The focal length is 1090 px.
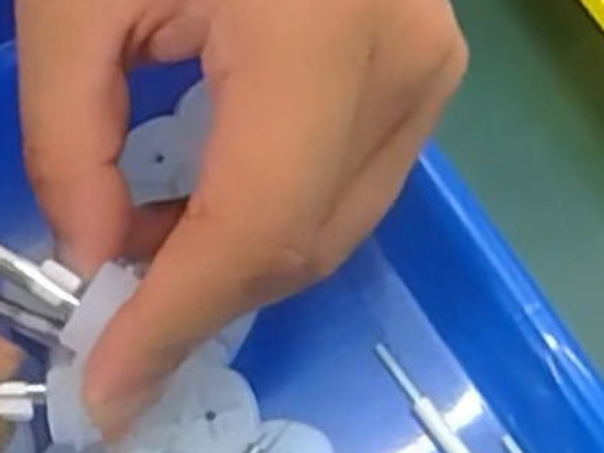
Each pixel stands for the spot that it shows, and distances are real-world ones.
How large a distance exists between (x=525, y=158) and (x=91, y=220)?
6.61 inches

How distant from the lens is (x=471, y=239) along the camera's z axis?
0.925 ft

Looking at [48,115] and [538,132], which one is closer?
[48,115]

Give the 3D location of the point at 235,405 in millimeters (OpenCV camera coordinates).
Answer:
(-16, 44, 266)

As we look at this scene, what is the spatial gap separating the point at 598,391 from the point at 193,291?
121 millimetres

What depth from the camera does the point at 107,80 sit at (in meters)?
0.215

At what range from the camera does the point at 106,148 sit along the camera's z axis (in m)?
0.218

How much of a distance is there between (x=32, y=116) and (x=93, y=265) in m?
0.033

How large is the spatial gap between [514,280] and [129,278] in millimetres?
107

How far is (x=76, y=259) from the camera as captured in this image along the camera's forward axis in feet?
0.709

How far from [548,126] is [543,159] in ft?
0.033

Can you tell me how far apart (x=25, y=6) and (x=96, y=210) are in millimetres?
44

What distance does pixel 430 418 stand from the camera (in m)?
0.284

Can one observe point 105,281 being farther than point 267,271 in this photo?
Yes

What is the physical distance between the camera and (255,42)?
0.186 m

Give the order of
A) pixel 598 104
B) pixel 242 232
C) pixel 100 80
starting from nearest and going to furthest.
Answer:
pixel 242 232 → pixel 100 80 → pixel 598 104

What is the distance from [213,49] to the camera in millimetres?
193

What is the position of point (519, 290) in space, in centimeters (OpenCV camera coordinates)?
(5.5, 1.6, 27.8)

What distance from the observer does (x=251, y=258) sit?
0.187 meters

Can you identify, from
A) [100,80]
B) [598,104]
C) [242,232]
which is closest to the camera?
[242,232]

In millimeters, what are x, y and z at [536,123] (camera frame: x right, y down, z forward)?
(72, -31, 339)

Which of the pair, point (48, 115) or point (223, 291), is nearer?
point (223, 291)

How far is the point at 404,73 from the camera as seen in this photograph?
202 millimetres
